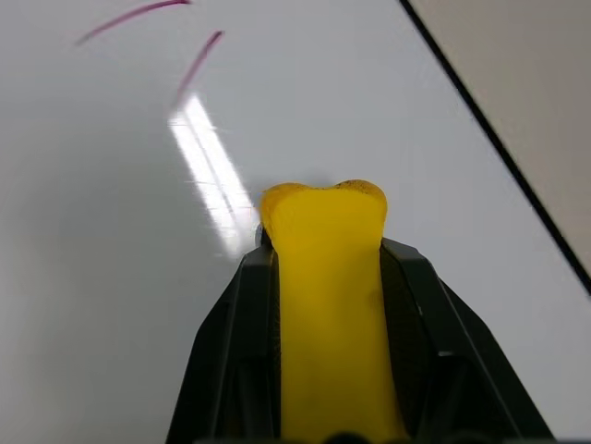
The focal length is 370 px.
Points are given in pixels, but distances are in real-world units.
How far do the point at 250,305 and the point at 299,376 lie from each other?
21 millimetres

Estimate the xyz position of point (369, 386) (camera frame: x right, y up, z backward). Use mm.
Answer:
(17, -35, -78)

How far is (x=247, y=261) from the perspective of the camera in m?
0.09

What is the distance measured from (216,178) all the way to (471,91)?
9.9 centimetres

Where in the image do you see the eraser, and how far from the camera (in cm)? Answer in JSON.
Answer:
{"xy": [325, 278], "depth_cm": 8.8}

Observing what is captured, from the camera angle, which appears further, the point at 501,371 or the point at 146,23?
the point at 146,23

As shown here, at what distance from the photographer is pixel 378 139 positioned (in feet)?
0.42

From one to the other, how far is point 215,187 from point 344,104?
0.181 feet

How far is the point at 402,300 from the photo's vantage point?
0.247 feet

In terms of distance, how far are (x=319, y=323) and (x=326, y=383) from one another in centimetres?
1.3

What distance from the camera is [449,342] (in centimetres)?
6.3

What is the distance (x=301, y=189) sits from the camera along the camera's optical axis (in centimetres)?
9.7

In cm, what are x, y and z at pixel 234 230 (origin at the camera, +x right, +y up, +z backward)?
(-1.8, -0.3, -11.5)

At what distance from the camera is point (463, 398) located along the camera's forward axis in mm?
63

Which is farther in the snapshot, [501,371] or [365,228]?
[365,228]

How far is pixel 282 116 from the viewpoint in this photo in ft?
0.42

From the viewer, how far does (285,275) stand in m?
0.09

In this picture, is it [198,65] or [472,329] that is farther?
[198,65]
